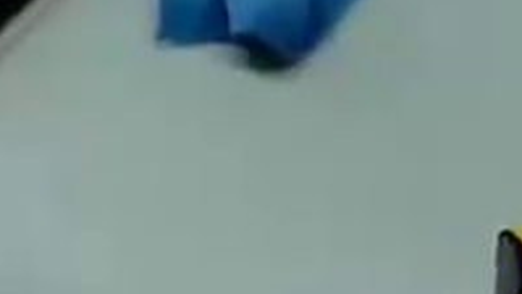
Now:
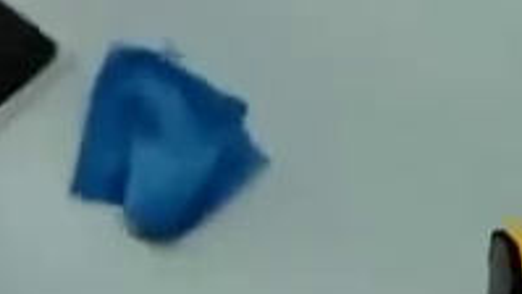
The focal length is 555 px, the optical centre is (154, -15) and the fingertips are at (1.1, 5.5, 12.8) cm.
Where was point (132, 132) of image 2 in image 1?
out of view
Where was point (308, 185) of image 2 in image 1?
[412, 5]
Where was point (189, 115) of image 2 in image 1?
out of view
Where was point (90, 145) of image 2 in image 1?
out of view
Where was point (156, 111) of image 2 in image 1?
out of view
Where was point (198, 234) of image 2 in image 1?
[314, 54]
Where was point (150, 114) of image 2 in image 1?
out of view
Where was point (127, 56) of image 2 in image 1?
out of view
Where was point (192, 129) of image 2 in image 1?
out of view
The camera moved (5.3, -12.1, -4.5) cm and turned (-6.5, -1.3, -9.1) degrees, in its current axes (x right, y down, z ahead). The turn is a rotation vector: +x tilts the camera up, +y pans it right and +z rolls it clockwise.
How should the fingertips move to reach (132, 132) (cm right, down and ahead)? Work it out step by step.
Match in image 1: out of view, so can't triangulate
Estimated depth ≈ 31.9 cm
Right of the camera ≈ -1.3 cm
Down from the camera ≈ 8.7 cm
From the fingertips = (right, down, depth) − fingertips = (-1.3, 8.7, 31.9) − (1.1, 5.5, 12.8) = (-2.4, 3.2, 19.1) cm
Would closing now pinch that exact spot? no
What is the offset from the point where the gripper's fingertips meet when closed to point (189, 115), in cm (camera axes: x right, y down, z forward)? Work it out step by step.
Match in image 1: out of view, so can't triangulate
Estimated depth ≈ 32.1 cm
Right of the camera ≈ 2.1 cm
Down from the camera ≈ 7.7 cm
From the fingertips = (right, down, depth) − fingertips = (2.1, 7.7, 32.1) − (1.1, 5.5, 12.8) = (1.0, 2.2, 19.3) cm
Would closing now pinch that exact spot? no
